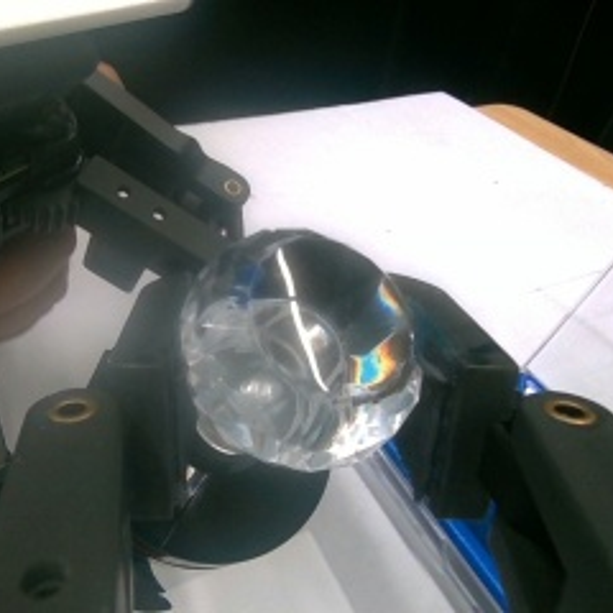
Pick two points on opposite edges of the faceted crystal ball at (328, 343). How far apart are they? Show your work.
Real span ≈ 3.4 cm
Edges: (188, 370), (412, 328)
Span in pixels = sqrt((412 - 188)^2 + (370 - 328)^2) = 228 px
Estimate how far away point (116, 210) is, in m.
0.133
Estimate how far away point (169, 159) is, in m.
0.144
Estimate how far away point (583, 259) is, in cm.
34.7
